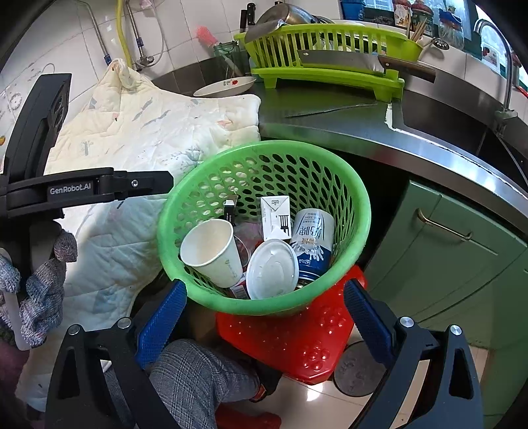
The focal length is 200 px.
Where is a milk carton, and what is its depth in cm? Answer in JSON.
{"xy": [276, 218], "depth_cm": 29.2}
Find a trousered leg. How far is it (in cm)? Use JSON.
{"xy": [198, 379], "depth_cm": 22.7}
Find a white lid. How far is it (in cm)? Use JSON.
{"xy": [272, 269], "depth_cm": 28.4}
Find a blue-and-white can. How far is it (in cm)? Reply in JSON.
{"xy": [312, 238], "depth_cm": 27.4}
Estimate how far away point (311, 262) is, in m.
0.257
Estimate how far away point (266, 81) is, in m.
0.453
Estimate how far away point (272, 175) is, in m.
0.359
